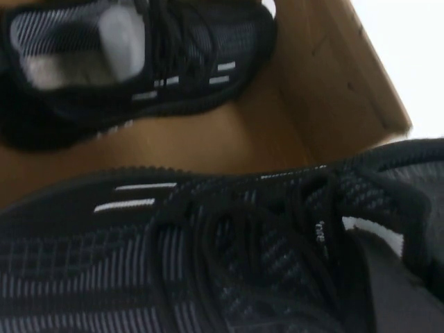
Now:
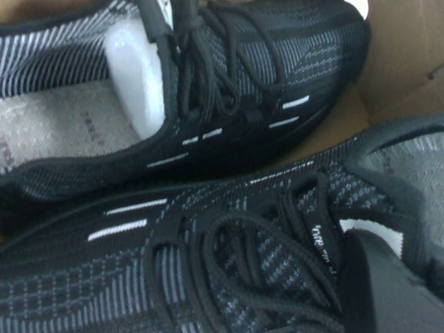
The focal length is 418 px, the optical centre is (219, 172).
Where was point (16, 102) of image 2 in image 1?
[38, 59]
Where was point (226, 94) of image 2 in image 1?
[181, 54]
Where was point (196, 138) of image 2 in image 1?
[162, 80]
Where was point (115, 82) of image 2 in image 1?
[105, 48]
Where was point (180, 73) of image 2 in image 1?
[153, 36]
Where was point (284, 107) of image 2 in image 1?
[218, 69]
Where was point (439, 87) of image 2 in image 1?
[317, 59]
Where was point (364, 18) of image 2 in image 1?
[273, 18]
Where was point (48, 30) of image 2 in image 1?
[68, 9]
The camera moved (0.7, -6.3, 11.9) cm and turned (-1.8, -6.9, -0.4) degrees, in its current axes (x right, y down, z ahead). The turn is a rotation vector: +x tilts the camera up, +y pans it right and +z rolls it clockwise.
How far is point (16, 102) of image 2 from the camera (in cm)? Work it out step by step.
In image 1: (38, 59)
Lens distortion: small
Corrected for the turn = (38, 59) rotated by (1.8, 6.9, 0.4) degrees = (95, 49)
Parallax in x = 95 − 16 = 79 px
Pixels from centre = 95 − 219 = -124 px
Depth = (focal length × move right − pixels from centre × move ahead) ÷ parallax = (418 × 0.7 − (-124) × 11.9) ÷ 79 = (292.6 − (-1475.6)) ÷ 79 = 1768.2 ÷ 79 = 22.4 cm
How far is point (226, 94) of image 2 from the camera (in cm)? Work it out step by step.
In image 1: (181, 54)
Lens distortion: small
Corrected for the turn = (181, 54) rotated by (1.8, 6.9, 0.4) degrees = (232, 40)
Parallax in y = 40 − 94 = -54 px
Pixels from centre = 40 − 172 = -132 px
Depth = (focal length × move down − pixels from centre × move ahead) ÷ parallax = (418 × (-6.3) − (-132) × 11.9) ÷ (-54) = (-2633.4 − (-1570.8)) ÷ (-54) = -1062.6 ÷ (-54) = 19.7 cm
